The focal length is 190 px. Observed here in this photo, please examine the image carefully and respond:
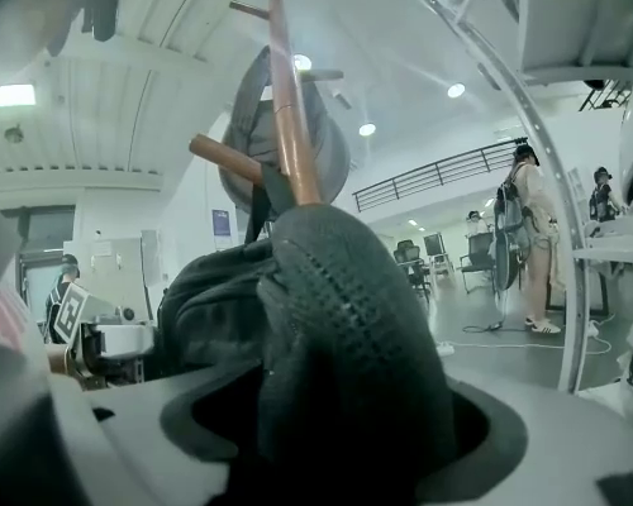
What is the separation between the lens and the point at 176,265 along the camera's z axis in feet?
7.223

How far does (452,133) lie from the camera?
437.0cm

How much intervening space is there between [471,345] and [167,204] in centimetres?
397.2

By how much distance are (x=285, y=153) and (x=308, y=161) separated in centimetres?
2.3

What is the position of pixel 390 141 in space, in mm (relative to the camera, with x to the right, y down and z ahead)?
(2268, -3606, 5378)

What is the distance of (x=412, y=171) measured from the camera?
5.413 meters

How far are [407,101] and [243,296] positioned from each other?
604.9 centimetres

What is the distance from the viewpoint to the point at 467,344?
1.127m

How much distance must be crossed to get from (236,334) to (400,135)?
268.18 inches

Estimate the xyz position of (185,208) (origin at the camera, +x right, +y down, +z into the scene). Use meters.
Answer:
(-2.042, -0.723, 2.692)

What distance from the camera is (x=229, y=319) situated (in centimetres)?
15.1

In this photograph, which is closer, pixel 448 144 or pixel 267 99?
pixel 267 99

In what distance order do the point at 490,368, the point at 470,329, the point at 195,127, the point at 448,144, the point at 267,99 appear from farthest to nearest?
the point at 448,144 > the point at 195,127 > the point at 470,329 > the point at 490,368 > the point at 267,99

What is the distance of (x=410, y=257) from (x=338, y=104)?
409.4 cm

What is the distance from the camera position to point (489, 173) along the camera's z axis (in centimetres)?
400.1

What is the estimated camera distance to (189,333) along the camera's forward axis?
0.152m

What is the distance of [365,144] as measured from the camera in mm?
5633

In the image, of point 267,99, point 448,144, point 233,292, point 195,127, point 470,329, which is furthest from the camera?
point 448,144

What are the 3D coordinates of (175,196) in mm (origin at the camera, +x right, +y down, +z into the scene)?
(-2178, -894, 2595)

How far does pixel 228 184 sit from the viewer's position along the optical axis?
6.75 inches

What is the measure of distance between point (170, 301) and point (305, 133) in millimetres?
209

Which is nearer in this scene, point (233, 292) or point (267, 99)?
point (233, 292)

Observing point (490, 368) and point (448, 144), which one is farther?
point (448, 144)
